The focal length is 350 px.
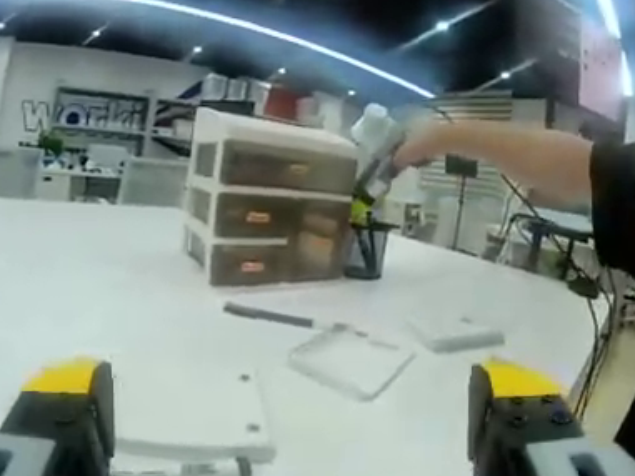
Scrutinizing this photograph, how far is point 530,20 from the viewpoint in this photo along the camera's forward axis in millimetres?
721

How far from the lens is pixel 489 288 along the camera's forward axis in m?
0.66

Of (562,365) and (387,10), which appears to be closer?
(562,365)

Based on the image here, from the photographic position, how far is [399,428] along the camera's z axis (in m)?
0.24

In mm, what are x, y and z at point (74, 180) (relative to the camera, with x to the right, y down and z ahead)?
(-2025, -435, 2393)

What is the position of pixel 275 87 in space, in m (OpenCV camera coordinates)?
(-0.663, -2.453, 5.332)

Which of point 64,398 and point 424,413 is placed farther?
point 424,413

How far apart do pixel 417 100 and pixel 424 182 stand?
1.39 meters

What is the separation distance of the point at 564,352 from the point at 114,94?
553.9 centimetres

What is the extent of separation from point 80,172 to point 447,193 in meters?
4.59

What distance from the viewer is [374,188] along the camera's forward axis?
566mm

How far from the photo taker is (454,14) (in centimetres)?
276.5

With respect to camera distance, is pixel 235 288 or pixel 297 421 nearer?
pixel 297 421

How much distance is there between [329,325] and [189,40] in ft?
16.33

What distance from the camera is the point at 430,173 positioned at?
16.528ft

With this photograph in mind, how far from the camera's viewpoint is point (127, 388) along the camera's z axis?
21.1 cm

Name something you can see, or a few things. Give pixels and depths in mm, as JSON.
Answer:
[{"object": "dark pen", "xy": [269, 315], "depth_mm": 410}, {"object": "white table", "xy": [2, 295], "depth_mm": 280}, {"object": "white booklet", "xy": [210, 420], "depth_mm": 198}, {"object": "black pen cup", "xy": [369, 250], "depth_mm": 640}, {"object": "white flat case", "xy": [352, 361], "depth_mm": 320}, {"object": "pale pen", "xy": [177, 470], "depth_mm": 157}]

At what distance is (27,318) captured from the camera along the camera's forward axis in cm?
26.1
